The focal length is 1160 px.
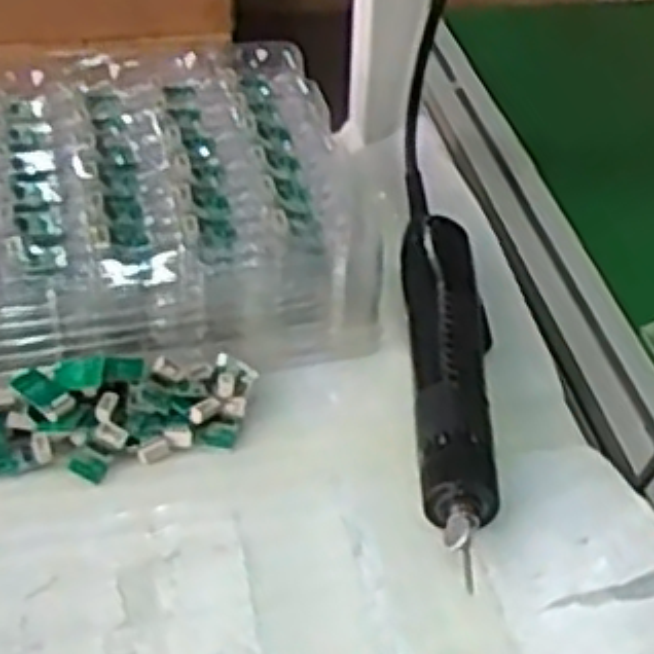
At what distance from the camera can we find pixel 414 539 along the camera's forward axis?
49.9cm

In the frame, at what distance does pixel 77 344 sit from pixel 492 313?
0.219 meters

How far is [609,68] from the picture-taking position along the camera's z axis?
38.14 inches

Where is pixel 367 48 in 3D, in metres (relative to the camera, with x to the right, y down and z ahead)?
(0.026, -0.179, 0.748)

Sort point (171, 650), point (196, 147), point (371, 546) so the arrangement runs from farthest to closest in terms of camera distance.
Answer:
point (196, 147) > point (371, 546) > point (171, 650)

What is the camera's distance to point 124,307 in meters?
0.561

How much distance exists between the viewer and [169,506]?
509 mm

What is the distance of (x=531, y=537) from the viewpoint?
0.500m

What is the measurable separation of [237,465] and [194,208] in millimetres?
143

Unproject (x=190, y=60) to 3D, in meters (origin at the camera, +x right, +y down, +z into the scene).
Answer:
(-0.083, -0.161, 0.705)

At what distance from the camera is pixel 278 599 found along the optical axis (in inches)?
18.61

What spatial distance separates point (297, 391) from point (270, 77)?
221 mm

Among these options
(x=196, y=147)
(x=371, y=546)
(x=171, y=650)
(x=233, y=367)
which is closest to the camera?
(x=171, y=650)

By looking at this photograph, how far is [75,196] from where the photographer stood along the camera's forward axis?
605mm

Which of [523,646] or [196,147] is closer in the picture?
[523,646]

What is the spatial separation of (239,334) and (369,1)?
265mm

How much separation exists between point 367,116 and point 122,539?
37.4 cm

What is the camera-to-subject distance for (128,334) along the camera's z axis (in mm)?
564

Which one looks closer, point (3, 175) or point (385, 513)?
point (385, 513)

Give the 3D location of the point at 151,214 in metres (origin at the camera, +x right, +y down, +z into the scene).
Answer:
(-0.090, -0.057, 0.592)

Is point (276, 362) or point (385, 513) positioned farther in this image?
point (276, 362)

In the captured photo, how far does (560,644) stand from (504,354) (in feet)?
0.597

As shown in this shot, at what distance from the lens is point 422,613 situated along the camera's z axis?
46.9cm
